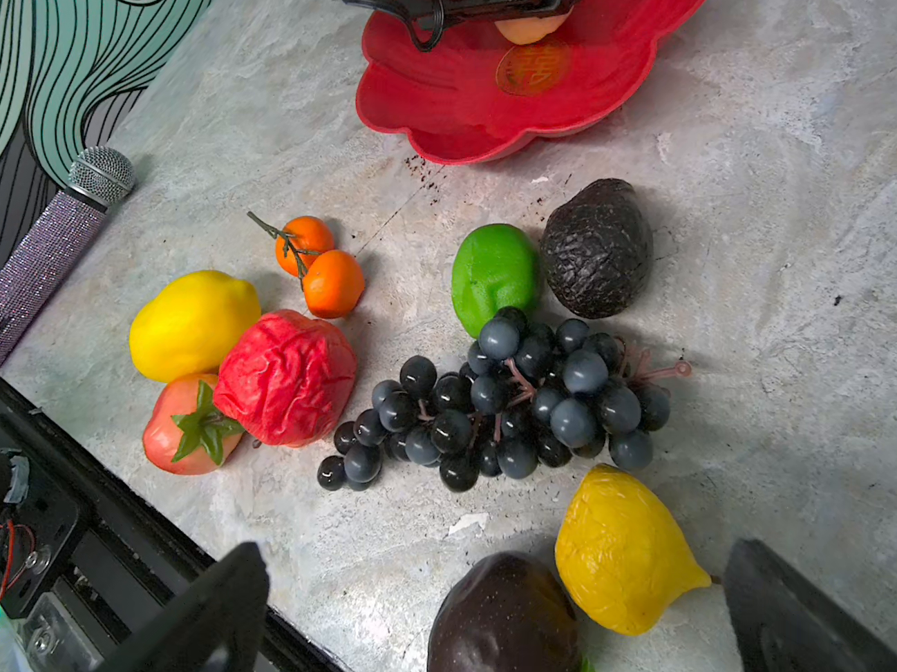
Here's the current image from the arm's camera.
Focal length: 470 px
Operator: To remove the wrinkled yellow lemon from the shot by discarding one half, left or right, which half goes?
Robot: right
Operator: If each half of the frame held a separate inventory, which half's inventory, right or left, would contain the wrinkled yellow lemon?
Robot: right
